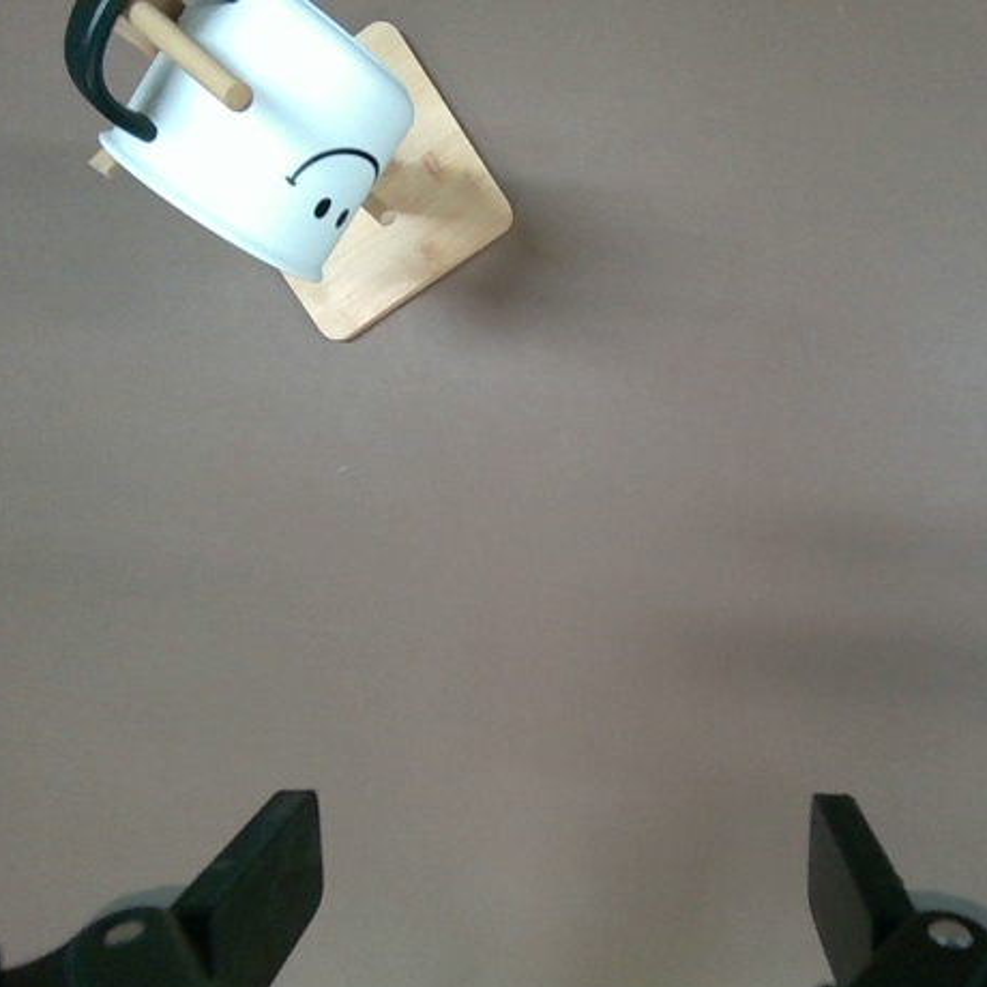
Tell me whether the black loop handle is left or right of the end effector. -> left
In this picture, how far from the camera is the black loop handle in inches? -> 11.0 inches
